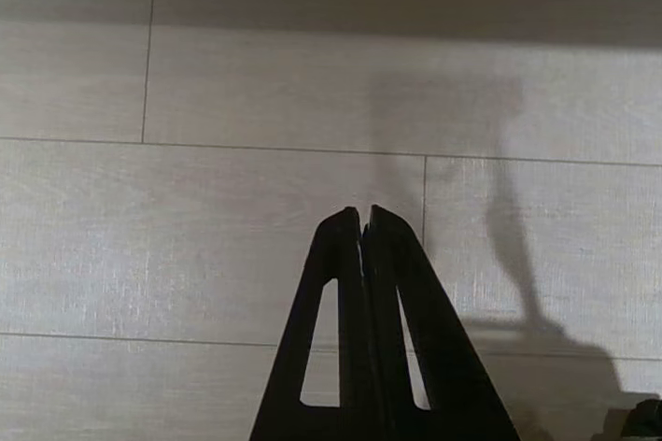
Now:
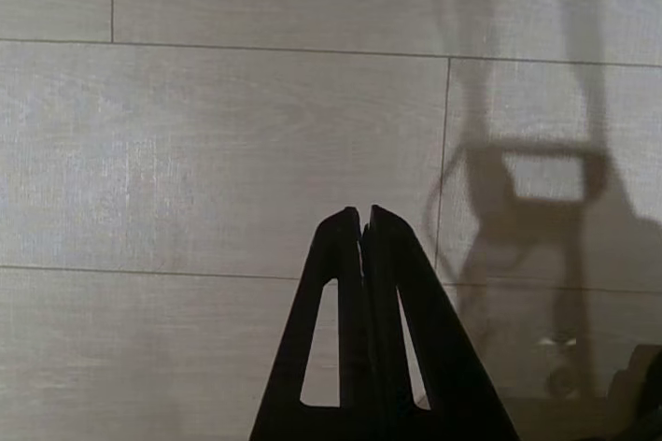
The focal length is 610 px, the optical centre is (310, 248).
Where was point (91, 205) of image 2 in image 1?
[115, 279]
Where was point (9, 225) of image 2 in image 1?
[40, 297]
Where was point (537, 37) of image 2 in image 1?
[497, 140]
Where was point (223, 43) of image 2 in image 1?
[235, 144]
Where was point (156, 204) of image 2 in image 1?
[172, 278]
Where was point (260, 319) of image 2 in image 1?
[262, 383]
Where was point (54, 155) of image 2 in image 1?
[86, 236]
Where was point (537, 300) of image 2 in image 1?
[514, 366]
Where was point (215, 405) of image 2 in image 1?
out of view
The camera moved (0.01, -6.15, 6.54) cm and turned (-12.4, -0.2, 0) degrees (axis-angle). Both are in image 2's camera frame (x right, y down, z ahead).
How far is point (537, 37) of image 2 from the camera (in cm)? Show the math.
Same point in image 1: (497, 140)
Lens distortion: small
Corrected for the turn = (497, 140) rotated by (12.4, 0.2, 0) degrees = (512, -4)
Shift in y = -4 - 37 = -41 px
Pixels from centre = -4 - 248 = -252 px
Depth = (focal length * move down - pixels from centre * move ahead) / shift = (610 * (-6.15) - (-252) * 6.54) / (-41) = (-3751.5 - (-1648.08)) / (-41) = -2103.42 / (-41) = 51.3 cm
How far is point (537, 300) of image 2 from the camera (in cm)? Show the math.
Same point in image 1: (514, 366)
Lens distortion: small
Corrected for the turn = (514, 366) rotated by (12.4, 0.2, 0) degrees = (513, 233)
Shift in y = 233 - 300 = -67 px
Pixels from centre = 233 - 248 = -15 px
Depth = (focal length * move down - pixels from centre * move ahead) / shift = (610 * (-6.15) - (-15) * 6.54) / (-67) = (-3751.5 - (-98.1)) / (-67) = -3653.4 / (-67) = 54.5 cm
